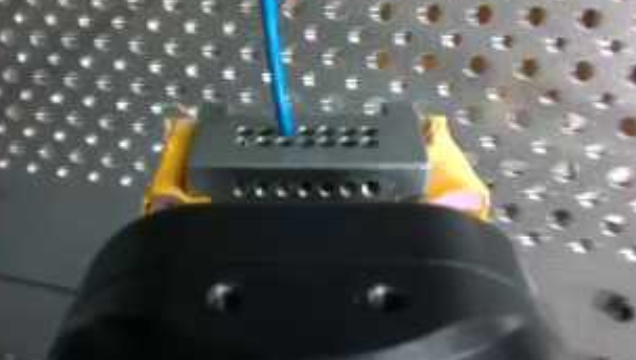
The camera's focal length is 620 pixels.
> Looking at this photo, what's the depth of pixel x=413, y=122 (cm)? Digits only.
13.4
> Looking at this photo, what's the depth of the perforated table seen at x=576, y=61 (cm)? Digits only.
25.4
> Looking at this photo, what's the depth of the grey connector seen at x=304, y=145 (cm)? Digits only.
12.8
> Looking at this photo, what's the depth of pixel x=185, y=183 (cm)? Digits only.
12.6
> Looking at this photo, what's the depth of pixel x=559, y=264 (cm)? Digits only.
27.2
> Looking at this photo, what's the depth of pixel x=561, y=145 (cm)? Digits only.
26.2
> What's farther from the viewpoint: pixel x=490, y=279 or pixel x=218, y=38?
pixel x=218, y=38
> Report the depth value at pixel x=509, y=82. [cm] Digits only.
26.2
